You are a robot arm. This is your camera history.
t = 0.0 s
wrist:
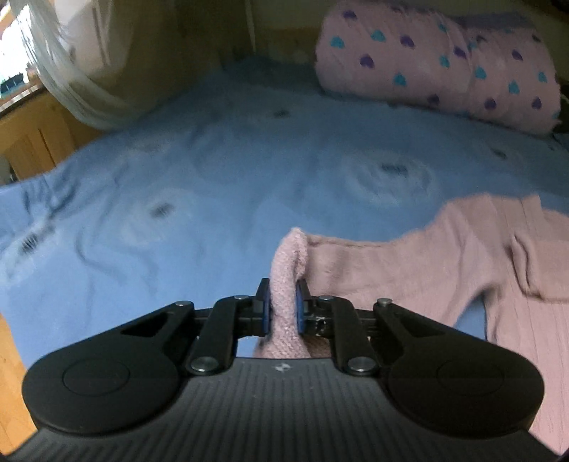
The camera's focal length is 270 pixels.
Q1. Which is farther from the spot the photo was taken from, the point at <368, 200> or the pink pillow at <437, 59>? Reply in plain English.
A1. That's the pink pillow at <437, 59>.

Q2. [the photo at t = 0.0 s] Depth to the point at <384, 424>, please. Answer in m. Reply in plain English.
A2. That's 0.039 m.

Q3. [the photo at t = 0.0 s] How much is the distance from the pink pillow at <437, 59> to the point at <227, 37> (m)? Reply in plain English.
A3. Close to 0.963 m.

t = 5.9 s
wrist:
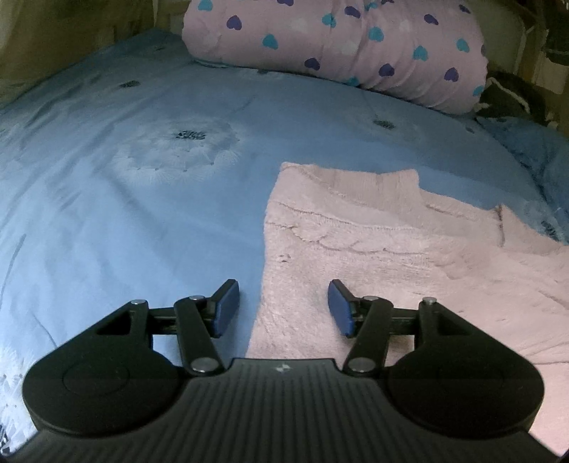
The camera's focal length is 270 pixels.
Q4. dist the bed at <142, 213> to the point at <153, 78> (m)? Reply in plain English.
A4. 0.526 m

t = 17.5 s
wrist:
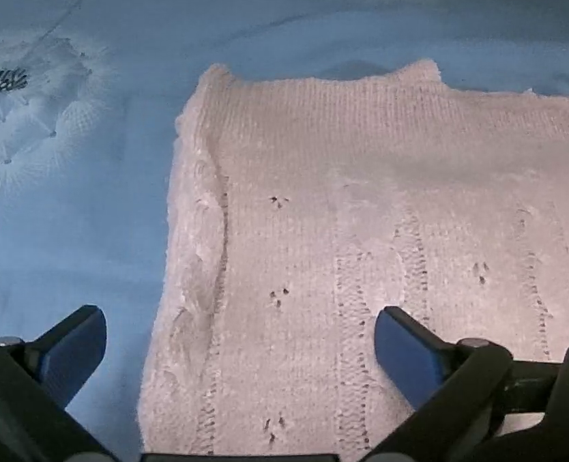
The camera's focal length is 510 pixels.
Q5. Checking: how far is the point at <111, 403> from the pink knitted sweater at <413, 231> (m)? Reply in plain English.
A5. 0.132 m or so.

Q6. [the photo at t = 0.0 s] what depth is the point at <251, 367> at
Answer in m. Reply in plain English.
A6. It's about 0.059 m away.

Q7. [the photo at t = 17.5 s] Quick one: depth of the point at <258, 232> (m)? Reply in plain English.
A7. 0.204 m.

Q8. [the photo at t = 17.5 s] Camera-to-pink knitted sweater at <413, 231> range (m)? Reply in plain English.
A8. The depth is 0.185 m.

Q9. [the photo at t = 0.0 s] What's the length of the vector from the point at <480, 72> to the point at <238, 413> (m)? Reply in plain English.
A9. Best guess: 0.895 m.

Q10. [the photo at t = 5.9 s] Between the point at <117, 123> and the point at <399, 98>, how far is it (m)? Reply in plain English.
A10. They're about 0.678 m apart.

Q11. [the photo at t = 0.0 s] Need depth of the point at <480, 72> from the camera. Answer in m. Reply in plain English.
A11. Estimated at 0.522 m.

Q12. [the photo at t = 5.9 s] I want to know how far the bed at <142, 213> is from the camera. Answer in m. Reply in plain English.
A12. Somewhere near 0.215 m.

